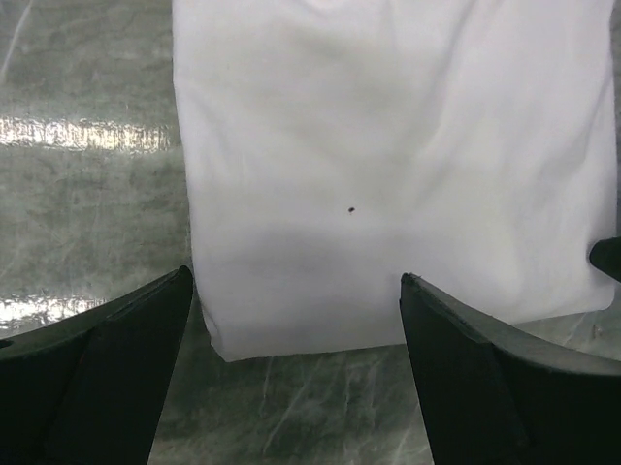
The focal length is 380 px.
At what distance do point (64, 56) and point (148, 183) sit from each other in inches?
2.20

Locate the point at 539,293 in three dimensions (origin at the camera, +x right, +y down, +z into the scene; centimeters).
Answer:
(12.0, 3.0, 19.5)

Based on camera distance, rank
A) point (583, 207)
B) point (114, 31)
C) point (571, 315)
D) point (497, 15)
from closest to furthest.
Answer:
point (114, 31), point (497, 15), point (583, 207), point (571, 315)

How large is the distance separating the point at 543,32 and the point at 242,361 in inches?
8.64

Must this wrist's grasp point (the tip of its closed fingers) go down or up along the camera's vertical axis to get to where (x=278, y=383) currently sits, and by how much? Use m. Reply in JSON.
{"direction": "down", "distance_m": 0.052}

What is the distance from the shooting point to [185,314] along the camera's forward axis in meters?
0.144

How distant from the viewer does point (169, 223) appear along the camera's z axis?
0.520ft

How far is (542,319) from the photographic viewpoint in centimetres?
20.5

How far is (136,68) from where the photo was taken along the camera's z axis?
151 mm

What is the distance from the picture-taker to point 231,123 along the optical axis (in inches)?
6.07

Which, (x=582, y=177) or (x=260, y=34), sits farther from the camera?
(x=582, y=177)

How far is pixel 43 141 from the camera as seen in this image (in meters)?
0.143

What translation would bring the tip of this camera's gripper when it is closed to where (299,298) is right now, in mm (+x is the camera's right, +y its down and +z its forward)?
(2, 10, 14)

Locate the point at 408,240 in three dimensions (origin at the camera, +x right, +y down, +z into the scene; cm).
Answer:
(4.7, 0.3, 18.0)

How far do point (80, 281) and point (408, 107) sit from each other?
158 mm

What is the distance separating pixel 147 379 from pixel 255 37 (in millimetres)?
130

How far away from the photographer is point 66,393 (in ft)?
0.245

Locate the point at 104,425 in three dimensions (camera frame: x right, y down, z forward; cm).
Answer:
(-4.8, 4.5, 8.8)

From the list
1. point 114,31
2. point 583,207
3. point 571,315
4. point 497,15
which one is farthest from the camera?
point 571,315

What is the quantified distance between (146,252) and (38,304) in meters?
0.044

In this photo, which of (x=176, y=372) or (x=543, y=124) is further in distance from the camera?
(x=543, y=124)

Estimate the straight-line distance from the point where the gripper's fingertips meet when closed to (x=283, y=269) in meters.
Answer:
0.014

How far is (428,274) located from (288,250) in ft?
0.227

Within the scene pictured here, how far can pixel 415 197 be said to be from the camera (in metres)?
0.180

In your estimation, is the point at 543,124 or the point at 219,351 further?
the point at 543,124

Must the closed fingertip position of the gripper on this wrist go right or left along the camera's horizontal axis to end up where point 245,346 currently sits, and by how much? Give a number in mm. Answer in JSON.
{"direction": "left", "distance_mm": 21}

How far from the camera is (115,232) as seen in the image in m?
0.153
